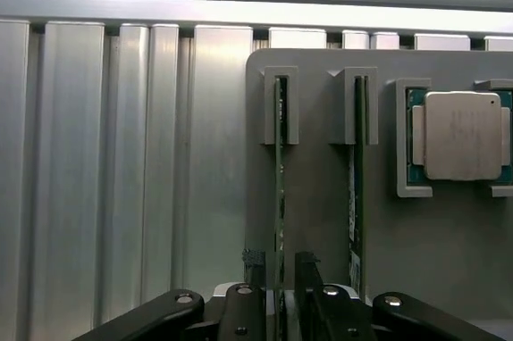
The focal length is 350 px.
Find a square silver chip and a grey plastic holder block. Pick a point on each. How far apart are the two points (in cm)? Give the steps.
Square silver chip: pixel (463, 126), depth ~ 16.9 cm
Grey plastic holder block: pixel (344, 99), depth ~ 16.1 cm
Gap across the image ~ 6.1 cm
Depth gap = 16.9 - 16.1 = 0.8 cm
Total distance = sqrt(gap across the image**2 + depth gap**2) = sqrt(6.1**2 + 0.8**2) = 6.2 cm
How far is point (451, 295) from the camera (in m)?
0.180
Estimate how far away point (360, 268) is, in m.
0.156
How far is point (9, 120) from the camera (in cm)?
18.2
